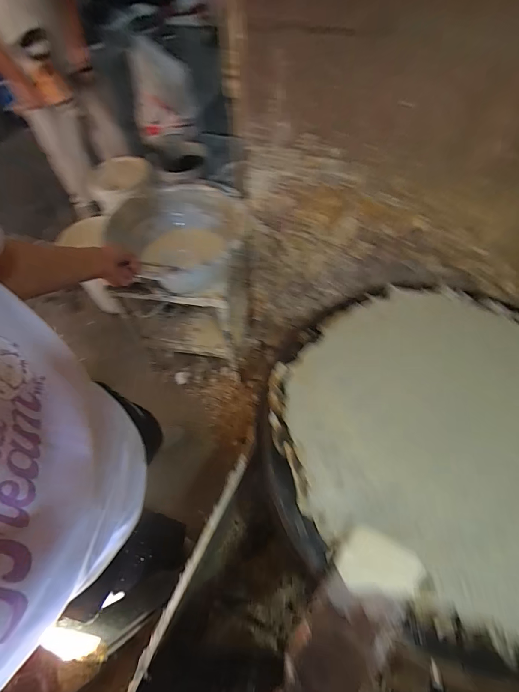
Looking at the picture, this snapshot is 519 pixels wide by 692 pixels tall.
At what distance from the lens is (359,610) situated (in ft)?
1.249

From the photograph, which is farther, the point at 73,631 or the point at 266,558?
the point at 266,558

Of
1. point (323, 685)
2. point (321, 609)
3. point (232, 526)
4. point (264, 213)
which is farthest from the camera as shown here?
point (232, 526)

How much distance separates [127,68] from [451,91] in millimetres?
984

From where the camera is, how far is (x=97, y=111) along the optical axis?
3.471ft

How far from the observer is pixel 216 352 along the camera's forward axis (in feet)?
3.716

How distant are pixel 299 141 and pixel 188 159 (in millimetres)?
759

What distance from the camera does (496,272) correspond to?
0.775 m

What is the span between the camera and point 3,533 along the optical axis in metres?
0.187

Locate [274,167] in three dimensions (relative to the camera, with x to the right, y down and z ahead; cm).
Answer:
(2.9, -36.8, 69.2)

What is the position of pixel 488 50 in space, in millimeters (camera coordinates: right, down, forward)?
(307, -396, 465)

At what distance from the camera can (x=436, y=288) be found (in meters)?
0.645

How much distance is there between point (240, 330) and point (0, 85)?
3.697 ft

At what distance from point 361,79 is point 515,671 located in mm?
822

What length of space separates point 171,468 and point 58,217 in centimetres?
114.3

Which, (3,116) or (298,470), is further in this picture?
(3,116)

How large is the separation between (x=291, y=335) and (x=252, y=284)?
0.316 metres

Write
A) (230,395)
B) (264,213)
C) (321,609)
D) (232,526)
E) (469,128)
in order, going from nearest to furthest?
(321,609) < (469,128) < (264,213) < (232,526) < (230,395)

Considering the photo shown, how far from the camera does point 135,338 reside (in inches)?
45.26

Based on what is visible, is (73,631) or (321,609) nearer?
(321,609)

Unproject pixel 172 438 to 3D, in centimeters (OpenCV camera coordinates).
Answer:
(-32.9, 34.9, 120.2)

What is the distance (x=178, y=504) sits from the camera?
43.08 inches

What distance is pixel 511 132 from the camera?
0.559 metres
